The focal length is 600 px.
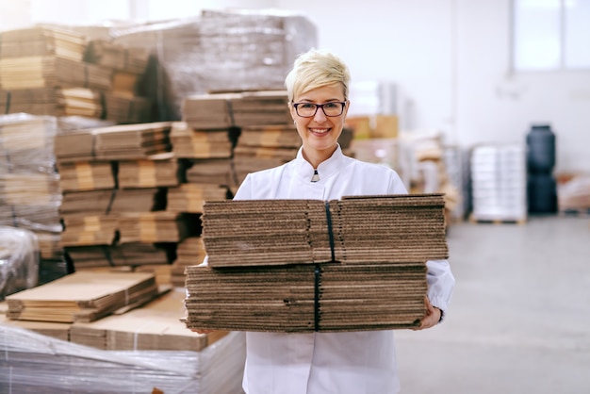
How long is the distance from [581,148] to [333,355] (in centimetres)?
1298

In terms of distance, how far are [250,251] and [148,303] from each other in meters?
2.50

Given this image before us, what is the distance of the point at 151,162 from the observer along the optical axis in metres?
4.57

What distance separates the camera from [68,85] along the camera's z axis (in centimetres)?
491

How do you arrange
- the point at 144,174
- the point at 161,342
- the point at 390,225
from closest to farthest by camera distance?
1. the point at 390,225
2. the point at 161,342
3. the point at 144,174

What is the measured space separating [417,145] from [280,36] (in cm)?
677

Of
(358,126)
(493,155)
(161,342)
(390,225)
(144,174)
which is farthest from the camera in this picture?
(493,155)

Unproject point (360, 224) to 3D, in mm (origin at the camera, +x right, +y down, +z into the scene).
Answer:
(202, 86, 1837)

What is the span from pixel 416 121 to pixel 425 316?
12.6 meters

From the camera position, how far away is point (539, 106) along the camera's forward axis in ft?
44.0

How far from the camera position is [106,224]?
4574 millimetres

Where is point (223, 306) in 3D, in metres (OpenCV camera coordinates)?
(-0.22, 0.35, 1.88)

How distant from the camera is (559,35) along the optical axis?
1307 centimetres

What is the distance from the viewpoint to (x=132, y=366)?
3.45 metres

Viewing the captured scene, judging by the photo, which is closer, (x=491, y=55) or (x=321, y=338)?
(x=321, y=338)

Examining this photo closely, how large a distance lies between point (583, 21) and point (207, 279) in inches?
529

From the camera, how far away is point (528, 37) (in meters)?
13.4

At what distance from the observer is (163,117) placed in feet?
19.7

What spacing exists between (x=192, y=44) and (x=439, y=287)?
14.1 feet

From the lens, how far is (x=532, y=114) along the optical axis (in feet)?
44.2

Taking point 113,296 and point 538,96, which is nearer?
point 113,296

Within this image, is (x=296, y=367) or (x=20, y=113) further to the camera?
(x=20, y=113)

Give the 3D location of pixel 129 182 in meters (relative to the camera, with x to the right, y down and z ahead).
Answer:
(-1.27, -0.11, 4.59)
